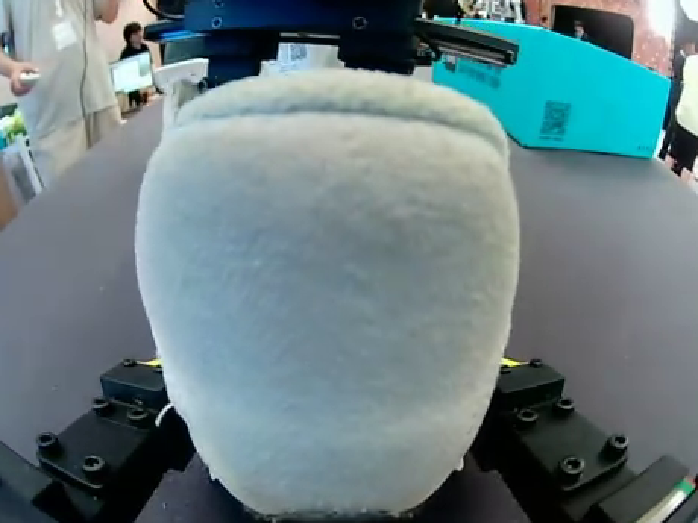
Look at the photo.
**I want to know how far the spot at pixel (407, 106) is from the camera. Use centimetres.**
4.4 cm

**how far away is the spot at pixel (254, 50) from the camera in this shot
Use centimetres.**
9.3 cm

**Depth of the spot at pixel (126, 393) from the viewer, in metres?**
0.065 m

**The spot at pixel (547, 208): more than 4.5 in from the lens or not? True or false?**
True

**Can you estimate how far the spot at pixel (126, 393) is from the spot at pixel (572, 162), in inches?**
16.3 in

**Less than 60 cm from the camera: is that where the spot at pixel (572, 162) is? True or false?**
True

